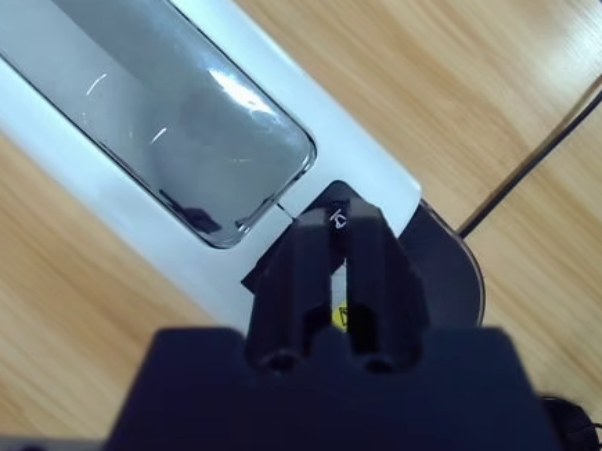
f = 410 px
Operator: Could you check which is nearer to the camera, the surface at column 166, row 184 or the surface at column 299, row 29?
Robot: surface at column 166, row 184
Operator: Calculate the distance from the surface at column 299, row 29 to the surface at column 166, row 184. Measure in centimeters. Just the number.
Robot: 28.1
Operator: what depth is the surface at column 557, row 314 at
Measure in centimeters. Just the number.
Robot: 36.4
